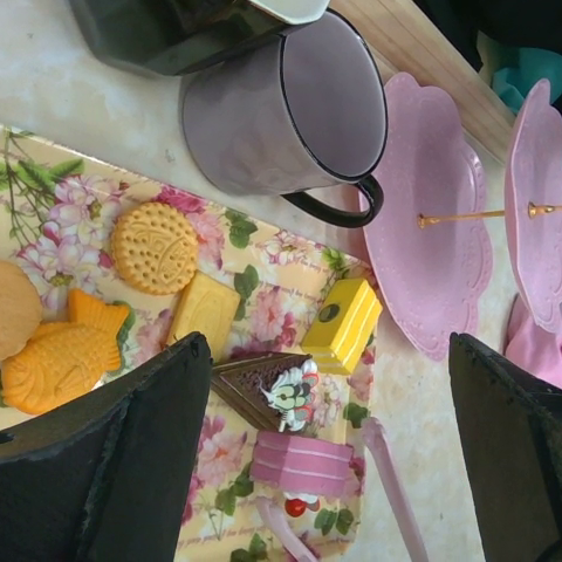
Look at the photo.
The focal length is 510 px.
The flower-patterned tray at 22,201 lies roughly 0.162 m from the fingertips.
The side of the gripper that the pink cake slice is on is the left.
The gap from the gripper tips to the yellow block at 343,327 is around 0.197 m.
